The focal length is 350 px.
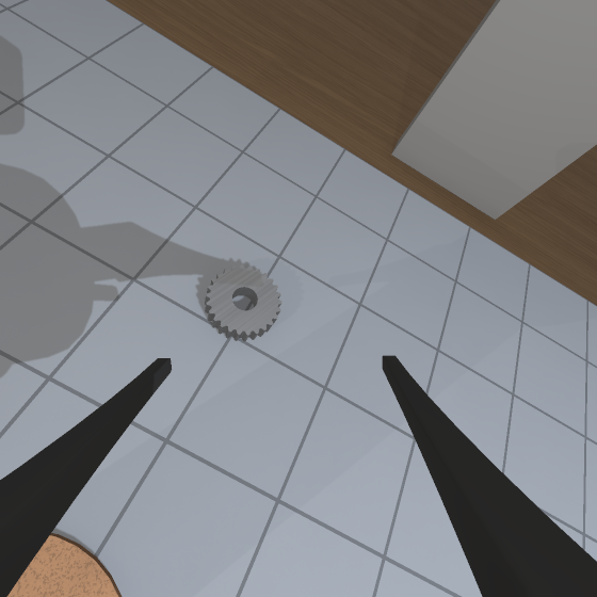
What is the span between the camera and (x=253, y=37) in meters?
1.37

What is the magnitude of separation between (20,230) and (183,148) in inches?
4.03

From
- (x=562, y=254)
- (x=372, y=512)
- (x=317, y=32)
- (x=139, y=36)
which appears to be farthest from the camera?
(x=317, y=32)

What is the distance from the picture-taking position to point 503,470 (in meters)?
0.20

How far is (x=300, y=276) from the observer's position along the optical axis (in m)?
0.21

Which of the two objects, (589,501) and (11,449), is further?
(589,501)

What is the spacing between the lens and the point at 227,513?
153 millimetres

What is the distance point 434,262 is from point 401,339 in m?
0.07

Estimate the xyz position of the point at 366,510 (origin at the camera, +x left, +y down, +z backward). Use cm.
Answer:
(-3.3, 10.3, -17.1)

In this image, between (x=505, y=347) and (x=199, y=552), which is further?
(x=505, y=347)

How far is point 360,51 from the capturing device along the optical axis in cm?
156.3

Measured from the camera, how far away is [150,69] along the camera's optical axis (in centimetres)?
24.1

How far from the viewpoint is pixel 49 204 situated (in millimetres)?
183

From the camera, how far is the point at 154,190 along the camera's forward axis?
0.20 m

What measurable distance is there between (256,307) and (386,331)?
0.08m

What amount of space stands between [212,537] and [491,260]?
257 millimetres

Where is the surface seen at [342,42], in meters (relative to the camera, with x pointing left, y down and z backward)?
(-0.196, -1.138, -1.550)
